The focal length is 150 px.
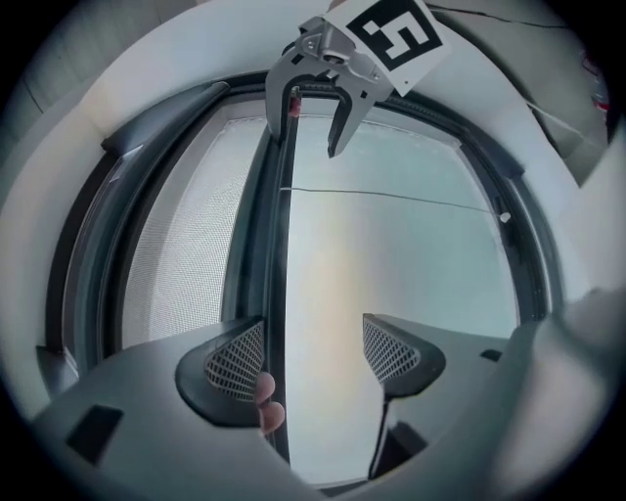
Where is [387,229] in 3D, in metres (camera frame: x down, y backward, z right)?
(-0.030, -0.211, 0.115)

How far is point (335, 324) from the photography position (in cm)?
16.5

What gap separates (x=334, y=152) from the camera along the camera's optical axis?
18.0 centimetres

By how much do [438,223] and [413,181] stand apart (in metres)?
0.10

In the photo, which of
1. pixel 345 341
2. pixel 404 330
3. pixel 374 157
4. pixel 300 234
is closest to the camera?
pixel 404 330

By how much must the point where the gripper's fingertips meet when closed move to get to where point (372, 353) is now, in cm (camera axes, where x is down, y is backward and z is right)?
(2.6, 1.7, 3.7)

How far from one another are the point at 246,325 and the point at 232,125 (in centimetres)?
47.4

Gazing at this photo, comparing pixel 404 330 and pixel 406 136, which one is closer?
pixel 404 330

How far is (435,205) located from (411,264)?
0.490 feet

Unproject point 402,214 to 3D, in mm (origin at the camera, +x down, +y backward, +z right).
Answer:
(-57, -222, 150)

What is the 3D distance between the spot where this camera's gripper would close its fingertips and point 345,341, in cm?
8.2

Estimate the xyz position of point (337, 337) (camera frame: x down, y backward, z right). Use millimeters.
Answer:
(106, -160, 30)

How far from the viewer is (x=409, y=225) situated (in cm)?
21.6

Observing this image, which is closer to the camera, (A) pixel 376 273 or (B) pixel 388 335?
(B) pixel 388 335

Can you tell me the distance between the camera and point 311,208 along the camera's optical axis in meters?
0.22

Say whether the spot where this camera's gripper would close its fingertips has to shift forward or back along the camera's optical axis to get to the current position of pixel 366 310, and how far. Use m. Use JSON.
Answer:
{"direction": "forward", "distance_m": 0.062}

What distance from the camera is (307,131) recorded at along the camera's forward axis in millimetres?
293

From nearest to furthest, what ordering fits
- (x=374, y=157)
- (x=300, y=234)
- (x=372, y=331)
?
(x=372, y=331)
(x=300, y=234)
(x=374, y=157)

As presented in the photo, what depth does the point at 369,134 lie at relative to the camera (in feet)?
0.99

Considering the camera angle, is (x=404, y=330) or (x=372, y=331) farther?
(x=372, y=331)

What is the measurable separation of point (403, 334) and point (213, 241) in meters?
0.24

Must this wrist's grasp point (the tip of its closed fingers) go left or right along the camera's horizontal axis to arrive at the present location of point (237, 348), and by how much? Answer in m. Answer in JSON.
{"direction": "left", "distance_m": 0.055}

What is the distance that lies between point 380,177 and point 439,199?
0.14m

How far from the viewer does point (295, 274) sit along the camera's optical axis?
185mm

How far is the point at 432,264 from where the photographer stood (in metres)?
0.19

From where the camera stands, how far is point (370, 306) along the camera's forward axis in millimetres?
173

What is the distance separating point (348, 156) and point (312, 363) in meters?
0.35
